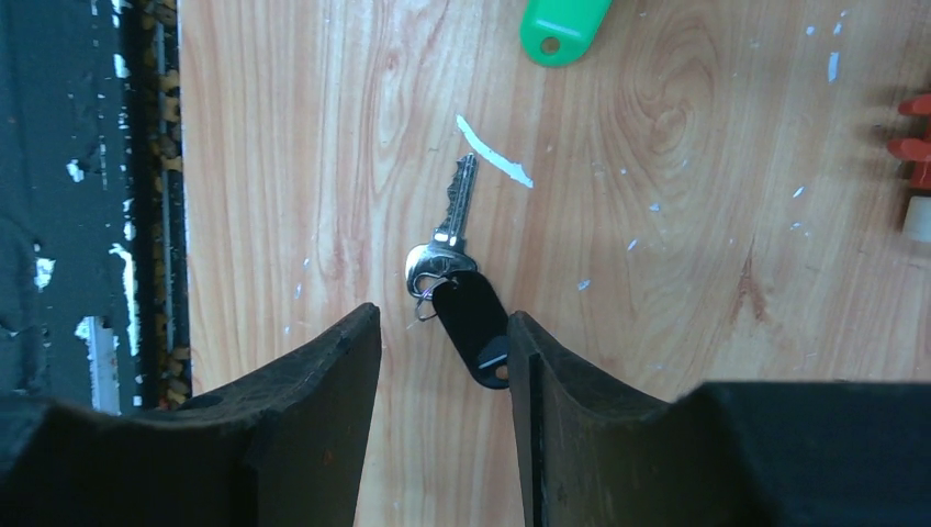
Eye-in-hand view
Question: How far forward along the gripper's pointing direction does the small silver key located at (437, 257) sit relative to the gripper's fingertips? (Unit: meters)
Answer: Estimated 0.025 meters.

